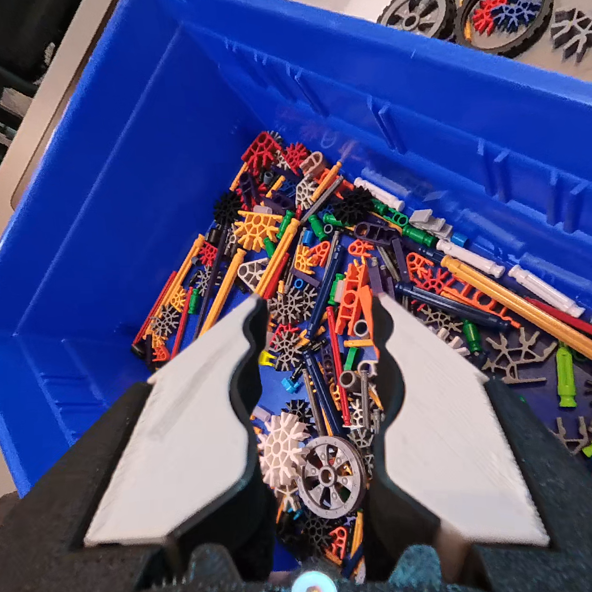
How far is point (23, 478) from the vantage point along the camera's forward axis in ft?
0.554

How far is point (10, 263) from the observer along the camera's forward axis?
0.232m

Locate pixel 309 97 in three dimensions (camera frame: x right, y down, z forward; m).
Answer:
(0.007, -0.083, 0.183)

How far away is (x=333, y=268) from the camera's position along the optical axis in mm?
221

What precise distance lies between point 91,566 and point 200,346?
0.187 feet

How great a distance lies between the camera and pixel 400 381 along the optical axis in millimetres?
91

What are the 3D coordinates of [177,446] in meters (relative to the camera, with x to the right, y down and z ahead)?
(-0.023, 0.030, 0.076)

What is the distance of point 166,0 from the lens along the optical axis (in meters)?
0.216

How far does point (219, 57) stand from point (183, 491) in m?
0.226

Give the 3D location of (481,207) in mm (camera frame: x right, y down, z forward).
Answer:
(72, -32, 153)

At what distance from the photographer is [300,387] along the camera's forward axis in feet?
0.727

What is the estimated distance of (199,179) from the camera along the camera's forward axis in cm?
26.9

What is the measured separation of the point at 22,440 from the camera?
0.184 m

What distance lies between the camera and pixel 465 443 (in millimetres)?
73
